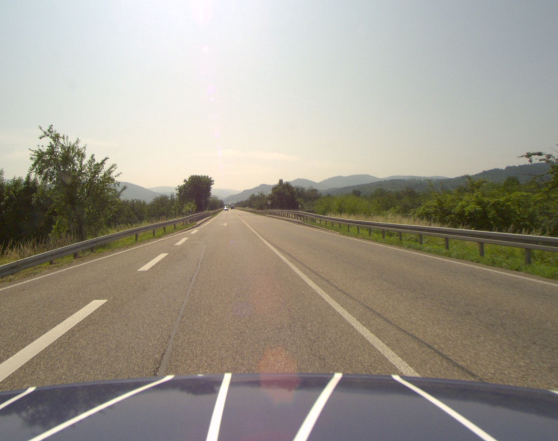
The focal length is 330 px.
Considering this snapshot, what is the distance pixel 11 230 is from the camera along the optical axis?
3149cm

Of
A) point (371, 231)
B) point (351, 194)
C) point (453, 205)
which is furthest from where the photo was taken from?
point (351, 194)

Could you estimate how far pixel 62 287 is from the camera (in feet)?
22.4

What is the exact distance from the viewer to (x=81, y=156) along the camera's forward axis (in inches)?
606

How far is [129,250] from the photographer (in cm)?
1319

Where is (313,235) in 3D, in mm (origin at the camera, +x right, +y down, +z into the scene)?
(1602, 754, 17745)

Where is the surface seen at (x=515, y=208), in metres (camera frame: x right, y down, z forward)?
(14.16, -0.77, 22.65)

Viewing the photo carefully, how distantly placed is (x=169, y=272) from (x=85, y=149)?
1236 cm

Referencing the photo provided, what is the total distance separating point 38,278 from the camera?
7.90 m

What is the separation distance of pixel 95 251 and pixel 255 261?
8962mm

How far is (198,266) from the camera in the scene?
922cm

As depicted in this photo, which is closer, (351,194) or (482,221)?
(482,221)

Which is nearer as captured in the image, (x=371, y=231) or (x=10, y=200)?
(x=371, y=231)

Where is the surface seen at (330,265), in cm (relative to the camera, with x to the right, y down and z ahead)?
(128, 122, 934)

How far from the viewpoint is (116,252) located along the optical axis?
1244 cm

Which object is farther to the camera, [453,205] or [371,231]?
[453,205]

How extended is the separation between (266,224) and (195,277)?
61.2 feet

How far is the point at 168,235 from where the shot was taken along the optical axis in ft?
61.8

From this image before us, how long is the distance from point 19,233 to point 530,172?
4238cm

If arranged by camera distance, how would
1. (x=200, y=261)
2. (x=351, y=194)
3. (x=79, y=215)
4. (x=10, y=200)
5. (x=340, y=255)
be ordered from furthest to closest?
(x=351, y=194) → (x=10, y=200) → (x=79, y=215) → (x=340, y=255) → (x=200, y=261)

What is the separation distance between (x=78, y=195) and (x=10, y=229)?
905 inches

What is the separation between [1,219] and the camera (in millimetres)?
31237

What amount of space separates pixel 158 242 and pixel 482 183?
21.3 meters
